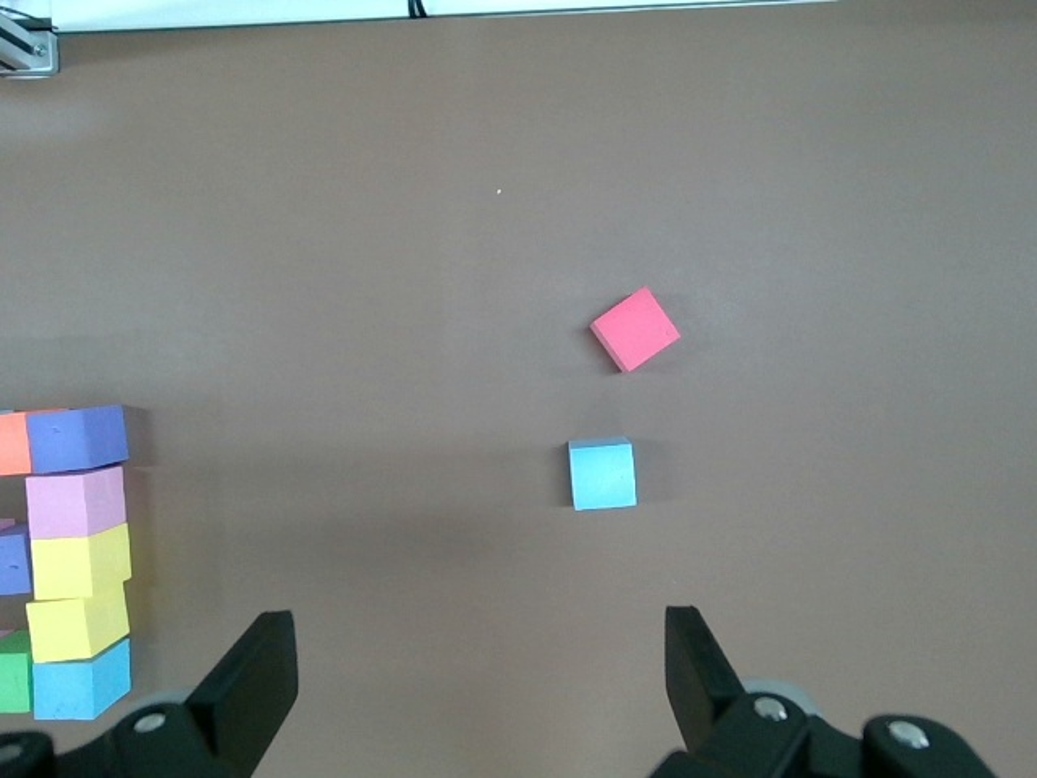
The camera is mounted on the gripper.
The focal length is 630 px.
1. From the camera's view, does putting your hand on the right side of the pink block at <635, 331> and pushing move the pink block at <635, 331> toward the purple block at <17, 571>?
yes
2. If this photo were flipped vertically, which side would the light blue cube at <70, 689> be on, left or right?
left
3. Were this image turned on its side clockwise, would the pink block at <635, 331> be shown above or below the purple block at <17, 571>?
below
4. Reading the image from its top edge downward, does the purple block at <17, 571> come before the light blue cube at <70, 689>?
yes
